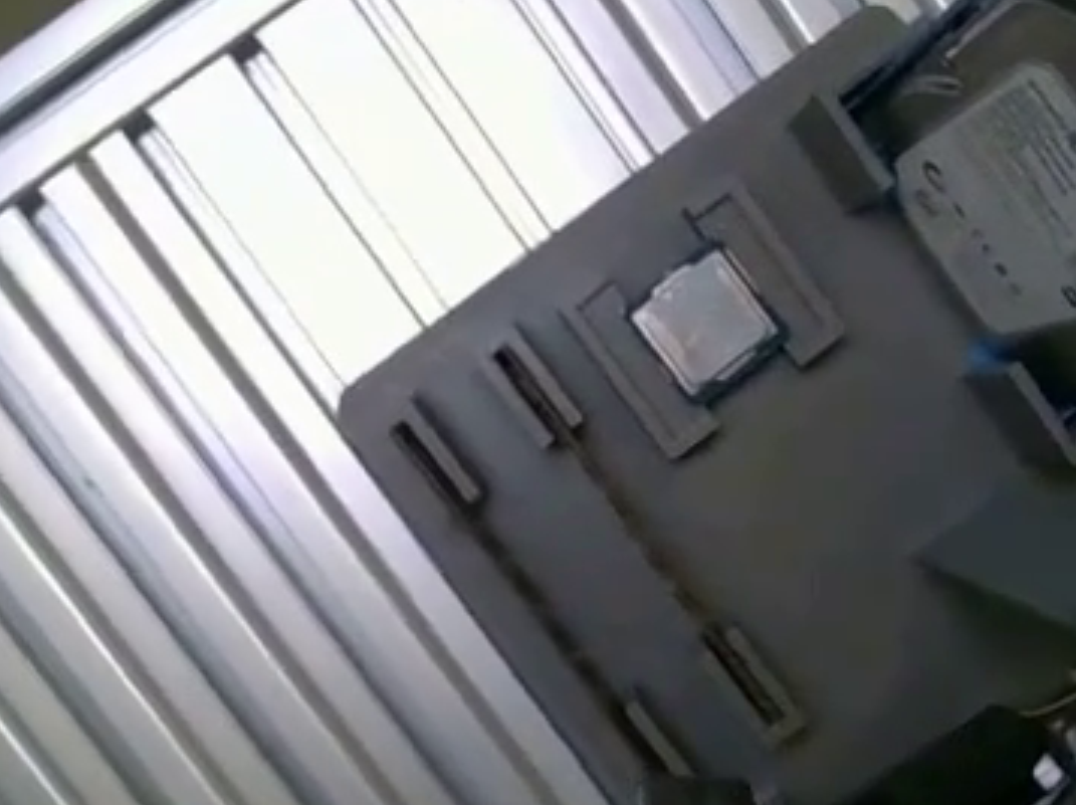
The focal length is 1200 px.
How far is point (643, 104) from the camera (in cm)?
35.7
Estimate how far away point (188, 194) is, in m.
0.35
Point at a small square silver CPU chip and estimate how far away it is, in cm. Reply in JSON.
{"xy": [703, 318], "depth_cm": 34.4}
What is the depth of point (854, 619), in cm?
36.4
